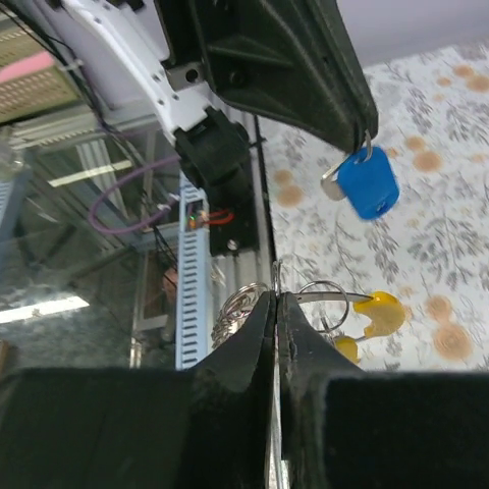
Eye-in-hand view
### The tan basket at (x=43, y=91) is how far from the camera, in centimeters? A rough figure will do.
80 cm

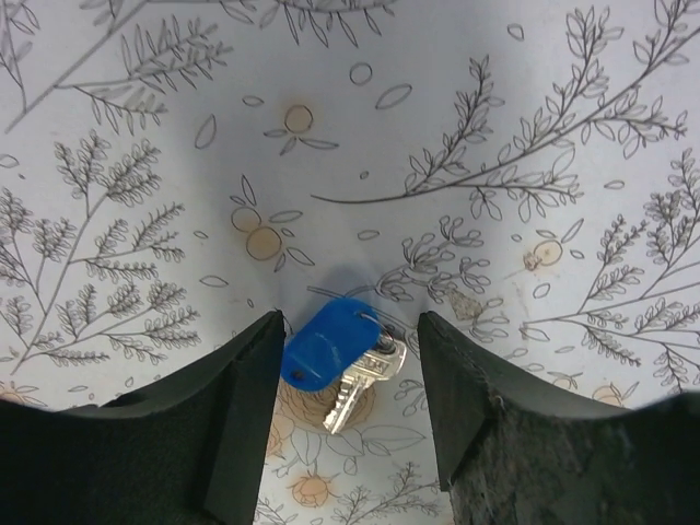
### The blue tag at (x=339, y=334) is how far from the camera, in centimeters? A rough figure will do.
15 cm

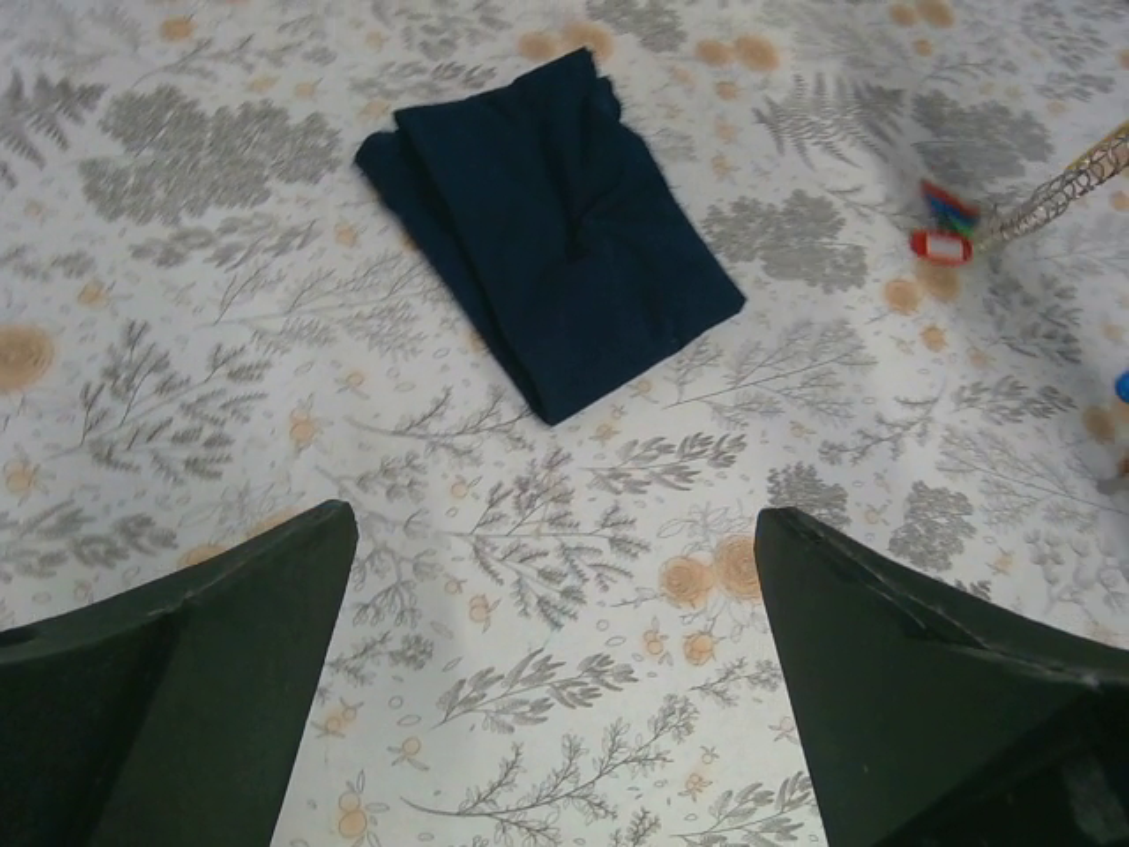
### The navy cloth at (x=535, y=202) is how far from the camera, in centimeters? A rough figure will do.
43 cm

